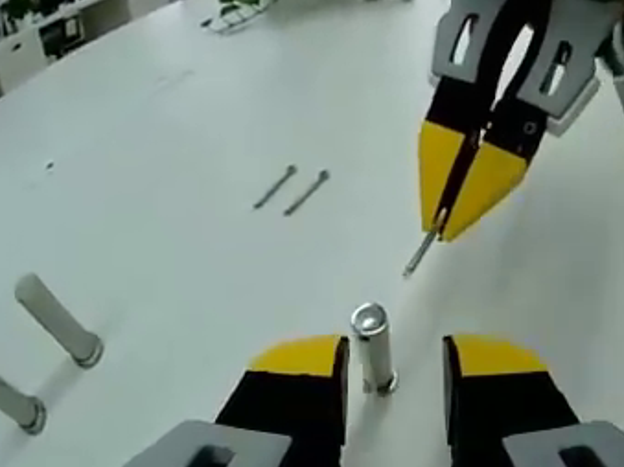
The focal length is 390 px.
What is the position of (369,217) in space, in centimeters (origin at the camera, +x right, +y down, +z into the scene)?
(3.9, -1.1, 26.4)

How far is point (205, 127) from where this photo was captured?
39.0cm

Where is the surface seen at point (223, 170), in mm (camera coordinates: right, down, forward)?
(-77, -52, 329)

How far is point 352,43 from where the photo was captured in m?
0.521

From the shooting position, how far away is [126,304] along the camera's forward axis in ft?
0.787

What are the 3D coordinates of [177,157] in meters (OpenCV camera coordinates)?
(-0.131, -0.068, 0.357)

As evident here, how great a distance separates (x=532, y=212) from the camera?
0.791ft

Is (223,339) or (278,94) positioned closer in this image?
(223,339)

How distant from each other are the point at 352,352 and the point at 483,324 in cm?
7.1

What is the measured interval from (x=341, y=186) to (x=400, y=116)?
0.375 ft

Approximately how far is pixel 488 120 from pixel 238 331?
17.2cm

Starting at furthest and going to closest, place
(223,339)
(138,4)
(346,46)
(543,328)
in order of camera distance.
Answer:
(138,4), (346,46), (223,339), (543,328)

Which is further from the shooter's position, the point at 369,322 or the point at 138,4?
the point at 138,4

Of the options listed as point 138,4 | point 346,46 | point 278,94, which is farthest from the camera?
point 138,4

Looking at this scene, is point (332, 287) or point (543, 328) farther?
point (332, 287)

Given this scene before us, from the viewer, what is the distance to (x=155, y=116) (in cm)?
43.0

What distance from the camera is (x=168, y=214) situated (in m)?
0.298

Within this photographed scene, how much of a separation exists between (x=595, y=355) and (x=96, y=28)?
12.922ft

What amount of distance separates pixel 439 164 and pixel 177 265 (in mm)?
186

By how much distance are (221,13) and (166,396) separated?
651 millimetres

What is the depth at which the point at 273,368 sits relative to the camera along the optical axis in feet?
0.310

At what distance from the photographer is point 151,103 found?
0.459m

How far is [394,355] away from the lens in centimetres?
19.2
